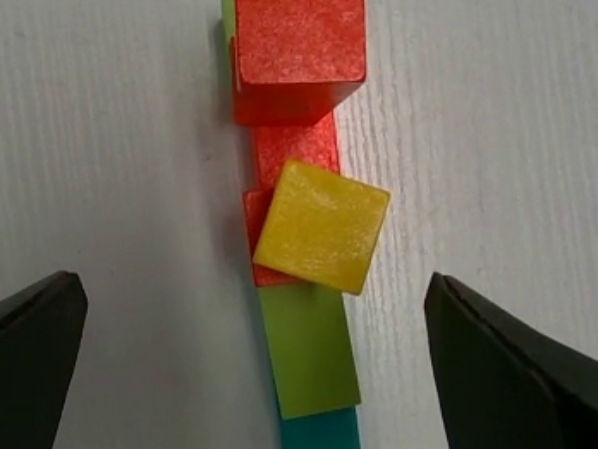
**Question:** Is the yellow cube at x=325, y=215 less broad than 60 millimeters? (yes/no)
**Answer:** Yes.

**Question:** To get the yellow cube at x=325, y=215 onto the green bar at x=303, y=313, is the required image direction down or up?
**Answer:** Down.

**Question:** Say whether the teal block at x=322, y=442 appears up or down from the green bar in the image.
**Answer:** Down.

